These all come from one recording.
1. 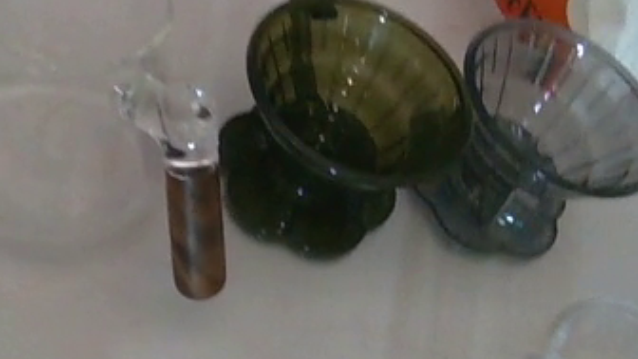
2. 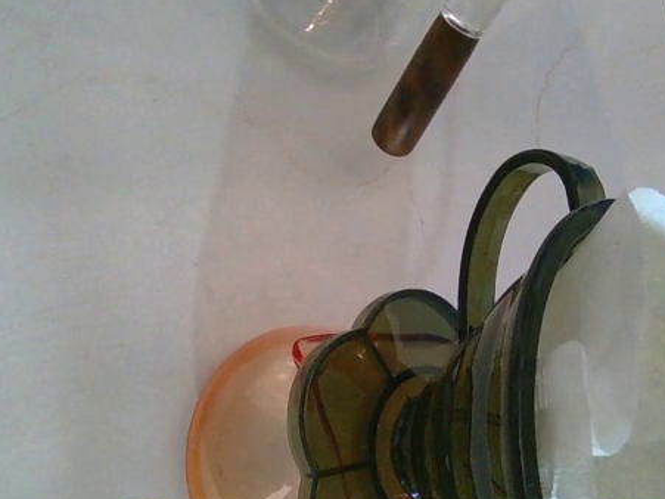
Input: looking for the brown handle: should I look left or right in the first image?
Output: left
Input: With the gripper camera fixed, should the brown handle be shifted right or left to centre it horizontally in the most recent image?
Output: left
